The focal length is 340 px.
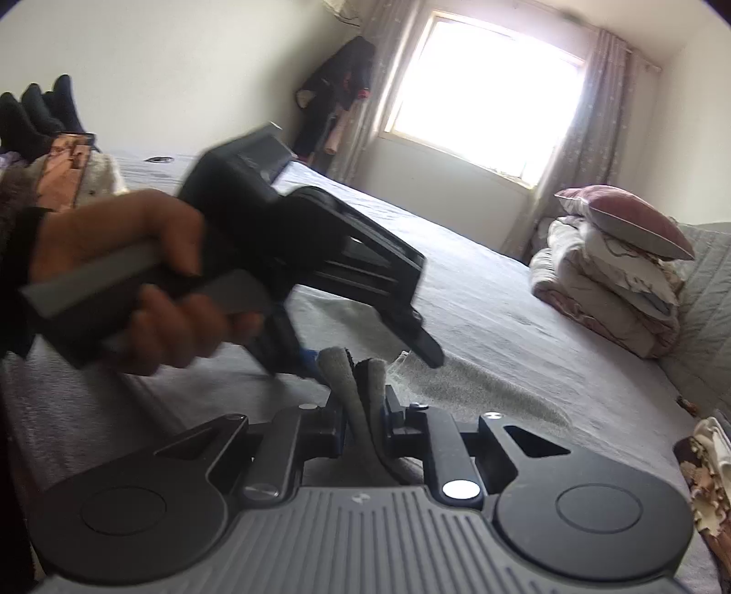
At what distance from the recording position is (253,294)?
18.7 centimetres

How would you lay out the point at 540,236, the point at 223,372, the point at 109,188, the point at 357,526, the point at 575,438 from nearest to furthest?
the point at 357,526, the point at 223,372, the point at 575,438, the point at 109,188, the point at 540,236

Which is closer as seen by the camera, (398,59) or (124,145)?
(124,145)

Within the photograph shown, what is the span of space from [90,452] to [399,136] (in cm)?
294.9

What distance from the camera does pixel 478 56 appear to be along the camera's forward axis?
2198 millimetres

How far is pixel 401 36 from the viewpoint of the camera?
2.167m

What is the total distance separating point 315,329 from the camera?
0.343 metres

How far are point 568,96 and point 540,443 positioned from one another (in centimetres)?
312.1

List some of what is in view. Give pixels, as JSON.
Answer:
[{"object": "window", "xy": [484, 95]}]

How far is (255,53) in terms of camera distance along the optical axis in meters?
1.754

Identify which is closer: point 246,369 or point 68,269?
point 68,269

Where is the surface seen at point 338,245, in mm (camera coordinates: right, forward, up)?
(-12, 178, 34)

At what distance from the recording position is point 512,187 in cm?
239.1

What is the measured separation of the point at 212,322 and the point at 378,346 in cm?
21.6

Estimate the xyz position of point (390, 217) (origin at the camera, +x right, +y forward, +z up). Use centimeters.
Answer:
(11.6, 132.2, 36.8)

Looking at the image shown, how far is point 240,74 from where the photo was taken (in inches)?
70.00

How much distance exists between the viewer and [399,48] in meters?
2.218

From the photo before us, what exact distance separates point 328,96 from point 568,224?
211.1 centimetres
